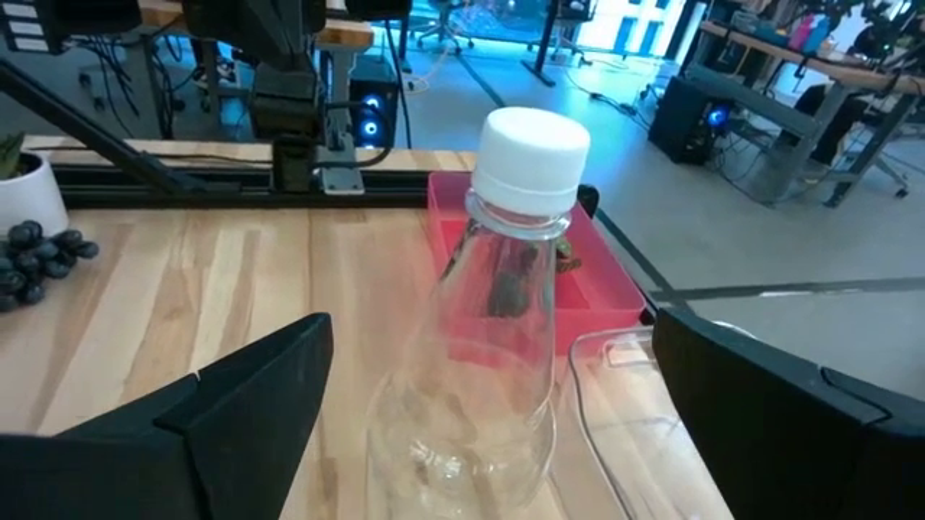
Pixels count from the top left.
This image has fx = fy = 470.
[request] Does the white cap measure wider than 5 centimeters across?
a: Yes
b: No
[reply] b: No
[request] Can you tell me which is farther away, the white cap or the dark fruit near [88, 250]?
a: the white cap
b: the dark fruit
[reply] b: the dark fruit
